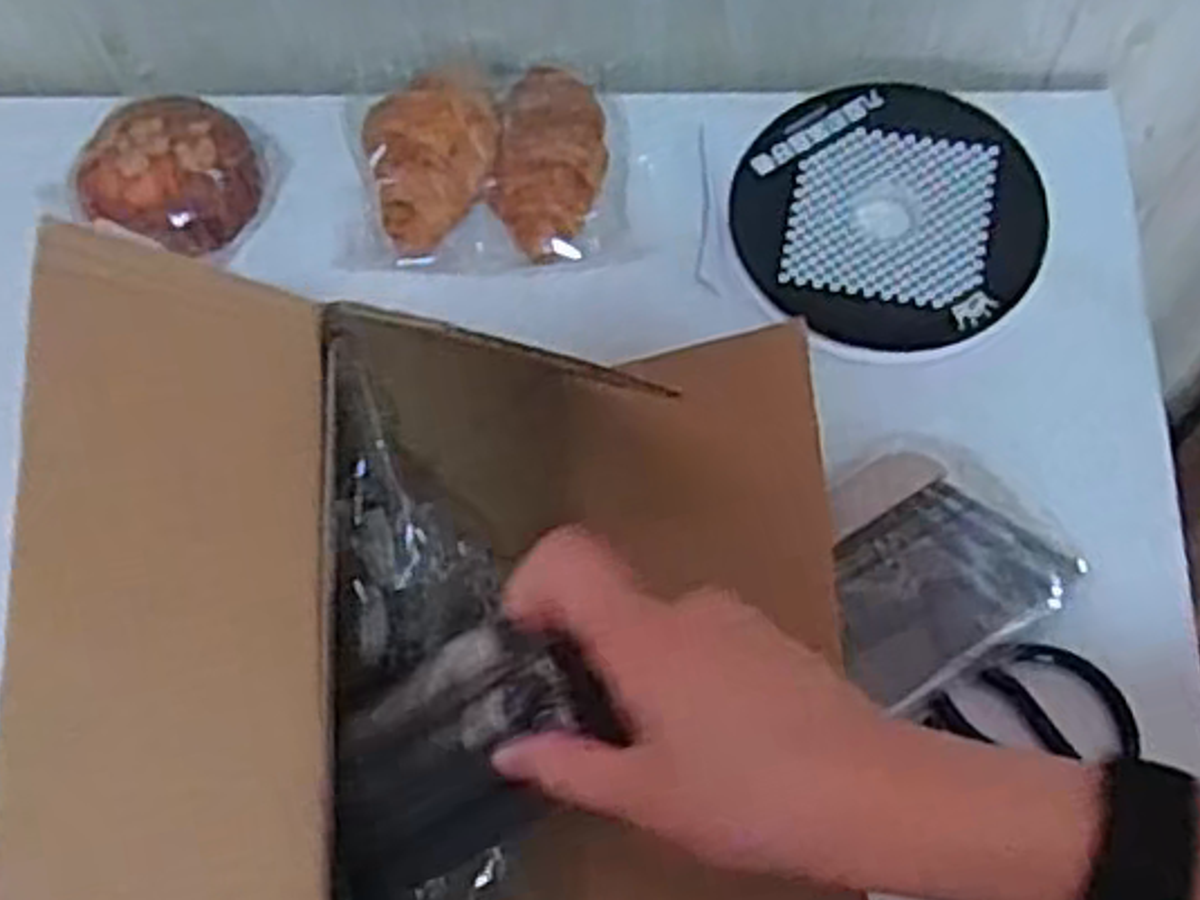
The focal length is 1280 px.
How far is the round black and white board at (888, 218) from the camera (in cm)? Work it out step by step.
Edge pixels: (726, 218), (1050, 220)
Physical size ≈ 18.7 cm
Apparent size = sqrt((1050 - 726)^2 + (220 - 218)^2) = 324 px
Distance from the camera = focal length * physical size / apparent size = 1280 * 18.7 / 324 = 73.9 cm
